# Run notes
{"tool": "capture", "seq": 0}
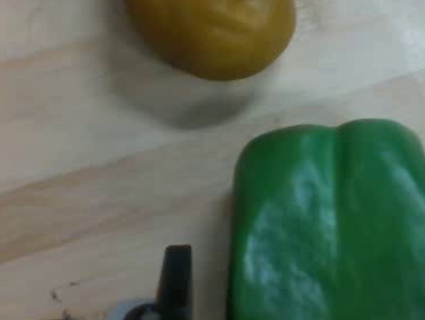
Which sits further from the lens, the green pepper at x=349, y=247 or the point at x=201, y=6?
the point at x=201, y=6
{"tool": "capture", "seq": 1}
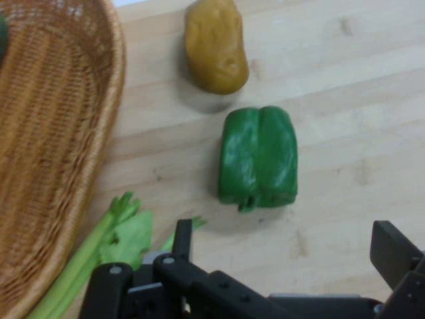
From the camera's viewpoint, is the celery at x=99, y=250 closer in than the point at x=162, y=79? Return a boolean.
true
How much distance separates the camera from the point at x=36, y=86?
38.5 cm
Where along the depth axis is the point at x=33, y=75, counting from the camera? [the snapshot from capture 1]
38.8 cm
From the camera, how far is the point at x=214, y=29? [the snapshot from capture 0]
20.8 cm
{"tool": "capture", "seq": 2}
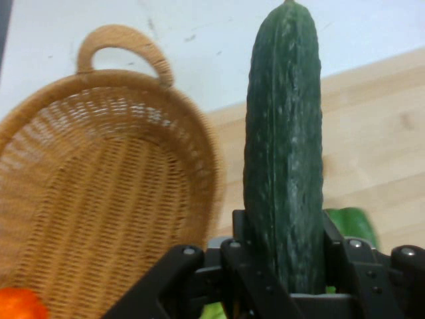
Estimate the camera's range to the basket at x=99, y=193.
45.8 cm
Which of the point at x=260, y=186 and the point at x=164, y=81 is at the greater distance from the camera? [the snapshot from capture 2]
the point at x=164, y=81
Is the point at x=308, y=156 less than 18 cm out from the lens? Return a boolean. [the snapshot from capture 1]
false
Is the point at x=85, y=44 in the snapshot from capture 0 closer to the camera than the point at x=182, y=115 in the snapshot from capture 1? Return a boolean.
true
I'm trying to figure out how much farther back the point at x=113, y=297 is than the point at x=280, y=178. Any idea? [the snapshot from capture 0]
5.0 cm
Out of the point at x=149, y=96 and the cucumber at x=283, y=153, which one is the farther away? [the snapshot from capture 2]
the point at x=149, y=96
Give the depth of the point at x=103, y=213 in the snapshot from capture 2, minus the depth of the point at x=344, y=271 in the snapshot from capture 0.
27.3 cm
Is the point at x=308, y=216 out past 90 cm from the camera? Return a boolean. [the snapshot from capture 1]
false
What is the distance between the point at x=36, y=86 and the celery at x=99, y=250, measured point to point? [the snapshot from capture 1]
17.0 cm
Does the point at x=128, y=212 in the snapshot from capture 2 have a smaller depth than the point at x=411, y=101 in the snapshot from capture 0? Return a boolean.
false
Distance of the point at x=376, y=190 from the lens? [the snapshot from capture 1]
35.0 cm
